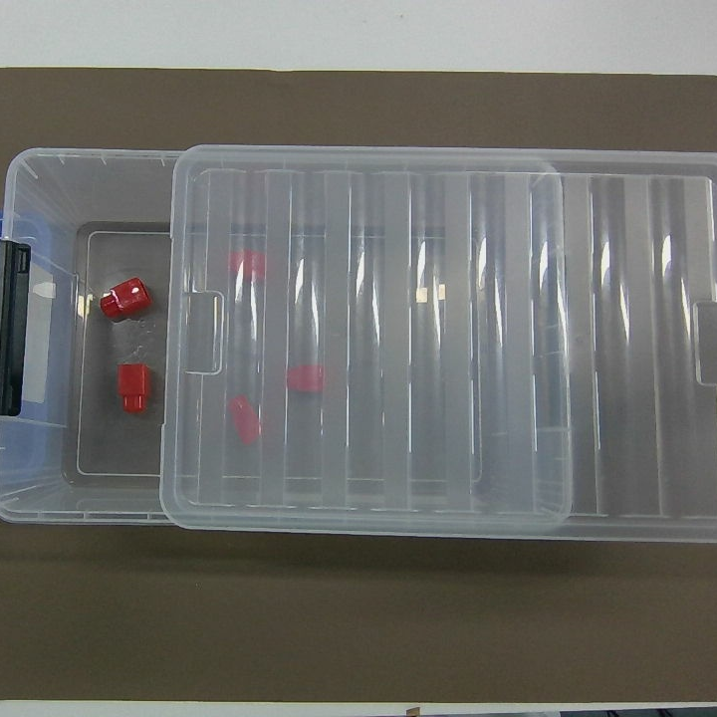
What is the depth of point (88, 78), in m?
0.891
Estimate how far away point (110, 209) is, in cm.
88.1
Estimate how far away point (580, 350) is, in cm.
67.9
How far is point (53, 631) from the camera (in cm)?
81.8
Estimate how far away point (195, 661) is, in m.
0.815
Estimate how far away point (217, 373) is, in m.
0.683
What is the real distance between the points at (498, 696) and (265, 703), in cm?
27.8
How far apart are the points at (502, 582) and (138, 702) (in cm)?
46.0
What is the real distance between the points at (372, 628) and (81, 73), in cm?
79.3
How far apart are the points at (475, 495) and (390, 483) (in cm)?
8.1
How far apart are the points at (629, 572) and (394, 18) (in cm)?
76.7
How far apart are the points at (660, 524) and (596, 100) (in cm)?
55.3
